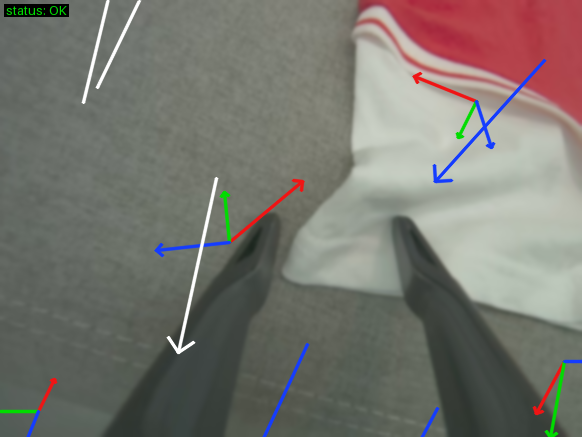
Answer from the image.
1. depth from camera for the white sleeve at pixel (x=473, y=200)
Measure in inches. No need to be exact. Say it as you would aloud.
four inches
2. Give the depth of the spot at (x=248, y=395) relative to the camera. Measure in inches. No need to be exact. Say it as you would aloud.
four inches
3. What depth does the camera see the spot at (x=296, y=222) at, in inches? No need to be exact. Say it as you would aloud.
four inches
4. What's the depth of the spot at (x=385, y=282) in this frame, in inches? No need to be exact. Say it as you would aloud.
four inches
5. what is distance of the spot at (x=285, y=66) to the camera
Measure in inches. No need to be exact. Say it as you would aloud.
four inches
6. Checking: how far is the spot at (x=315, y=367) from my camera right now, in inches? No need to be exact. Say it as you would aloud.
four inches
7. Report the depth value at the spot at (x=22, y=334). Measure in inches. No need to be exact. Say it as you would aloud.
three inches
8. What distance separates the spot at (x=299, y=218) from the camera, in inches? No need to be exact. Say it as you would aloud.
four inches
